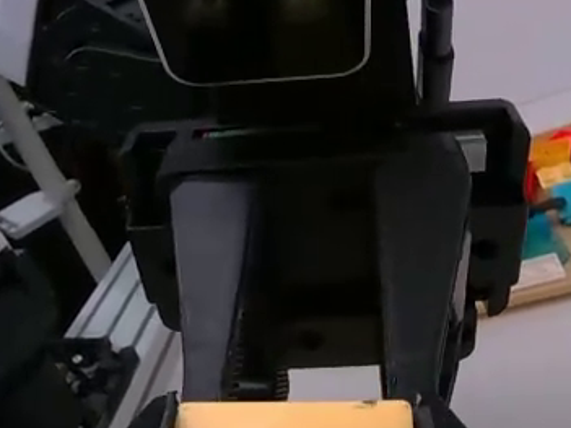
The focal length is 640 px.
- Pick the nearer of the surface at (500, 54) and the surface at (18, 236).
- The surface at (500, 54).
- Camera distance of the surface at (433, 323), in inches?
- Around 4.6 inches.
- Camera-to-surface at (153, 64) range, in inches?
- Around 8.7 inches.
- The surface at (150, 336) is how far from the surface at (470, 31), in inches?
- Around 20.0 inches.
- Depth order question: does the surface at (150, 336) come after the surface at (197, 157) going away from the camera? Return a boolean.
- True
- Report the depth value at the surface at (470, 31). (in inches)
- Around 29.8 inches.
